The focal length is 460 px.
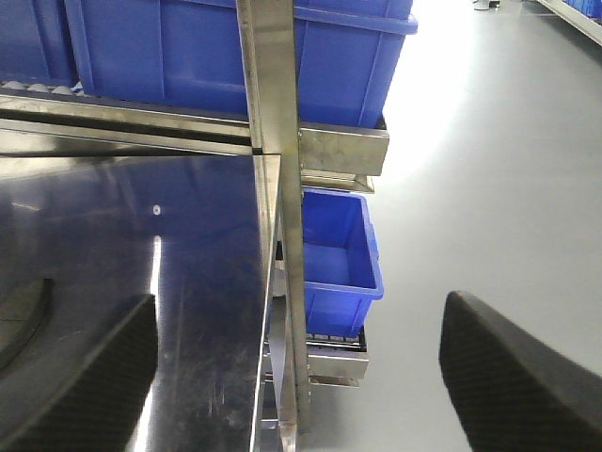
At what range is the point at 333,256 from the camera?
1.326m

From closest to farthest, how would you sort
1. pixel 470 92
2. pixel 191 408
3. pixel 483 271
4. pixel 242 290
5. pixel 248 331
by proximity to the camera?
pixel 191 408 → pixel 248 331 → pixel 242 290 → pixel 483 271 → pixel 470 92

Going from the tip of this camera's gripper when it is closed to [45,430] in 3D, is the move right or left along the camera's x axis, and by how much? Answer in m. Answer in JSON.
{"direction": "left", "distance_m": 0.037}

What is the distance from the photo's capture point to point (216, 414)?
34.3 cm

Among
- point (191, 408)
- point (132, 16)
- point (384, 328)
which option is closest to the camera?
point (191, 408)

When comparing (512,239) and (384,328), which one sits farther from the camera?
(512,239)

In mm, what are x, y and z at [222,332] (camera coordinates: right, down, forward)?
(-66, 106, 403)

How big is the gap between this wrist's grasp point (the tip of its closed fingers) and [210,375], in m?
0.279

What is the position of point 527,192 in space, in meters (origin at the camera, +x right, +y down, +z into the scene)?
(1.001, -0.076, 2.051)

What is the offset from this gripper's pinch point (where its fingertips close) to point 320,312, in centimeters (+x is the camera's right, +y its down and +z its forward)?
(4.8, 19.9, 92.1)

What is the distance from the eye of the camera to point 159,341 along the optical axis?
1.310ft

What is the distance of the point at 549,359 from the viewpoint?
0.283 ft

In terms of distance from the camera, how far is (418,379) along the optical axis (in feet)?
4.296

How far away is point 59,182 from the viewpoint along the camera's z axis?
60.4cm

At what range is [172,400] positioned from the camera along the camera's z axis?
35.5 cm

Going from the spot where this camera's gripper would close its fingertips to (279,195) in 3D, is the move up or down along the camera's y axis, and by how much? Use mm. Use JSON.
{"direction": "up", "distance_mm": 49}

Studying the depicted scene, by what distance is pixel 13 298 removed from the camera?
0.422m

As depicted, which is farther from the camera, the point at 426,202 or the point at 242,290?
the point at 426,202

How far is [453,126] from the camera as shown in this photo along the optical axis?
8.217 ft

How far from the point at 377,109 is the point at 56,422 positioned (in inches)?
27.31

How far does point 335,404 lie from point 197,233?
924mm

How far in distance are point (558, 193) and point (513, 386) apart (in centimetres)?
224.7

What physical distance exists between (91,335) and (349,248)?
1.231 m

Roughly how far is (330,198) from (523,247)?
928 mm

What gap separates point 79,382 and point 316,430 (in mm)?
1250

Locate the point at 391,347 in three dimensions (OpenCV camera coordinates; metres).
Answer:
(0.279, 0.414, 1.398)

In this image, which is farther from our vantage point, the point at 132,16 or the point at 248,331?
the point at 132,16
